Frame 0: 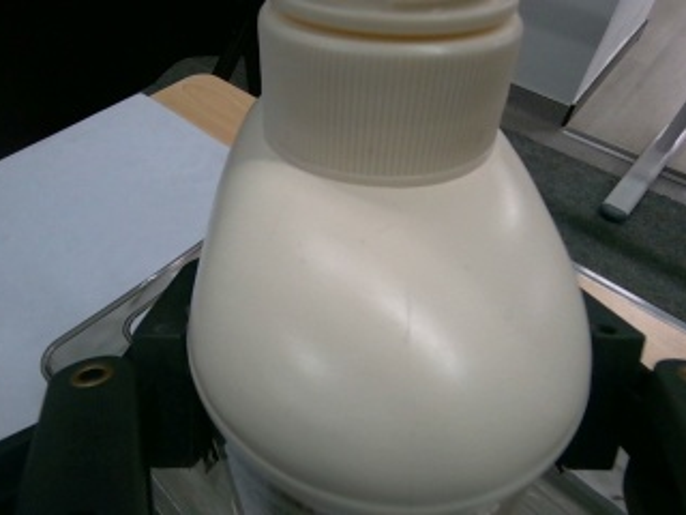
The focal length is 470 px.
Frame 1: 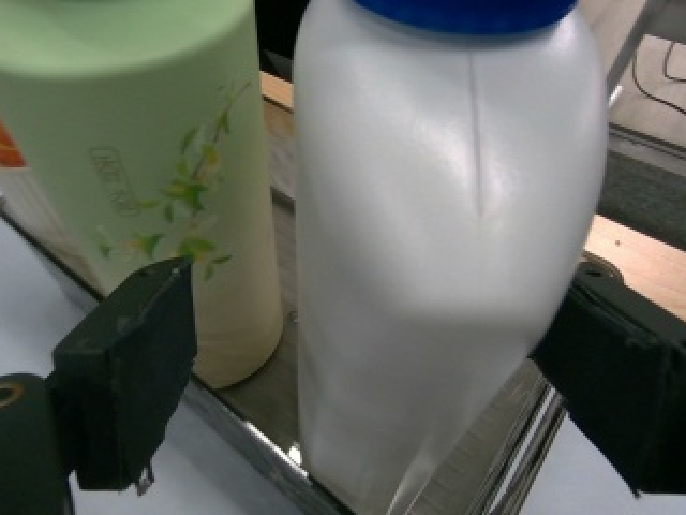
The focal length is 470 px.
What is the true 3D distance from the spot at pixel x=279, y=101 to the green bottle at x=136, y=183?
~0.29 m.

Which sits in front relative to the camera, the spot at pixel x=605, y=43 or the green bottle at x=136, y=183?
The green bottle at x=136, y=183.

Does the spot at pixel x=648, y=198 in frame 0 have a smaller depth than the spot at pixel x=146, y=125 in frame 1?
Nope.

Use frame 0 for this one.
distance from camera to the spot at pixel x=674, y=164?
~1.41 m.

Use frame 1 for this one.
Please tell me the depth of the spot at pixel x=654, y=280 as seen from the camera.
~0.33 m.

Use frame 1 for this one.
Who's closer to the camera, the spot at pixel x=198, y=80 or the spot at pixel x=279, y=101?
The spot at pixel x=198, y=80.

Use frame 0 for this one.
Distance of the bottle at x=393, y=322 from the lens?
~0.06 m.

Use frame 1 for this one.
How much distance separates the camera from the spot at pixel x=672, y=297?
~0.32 m.

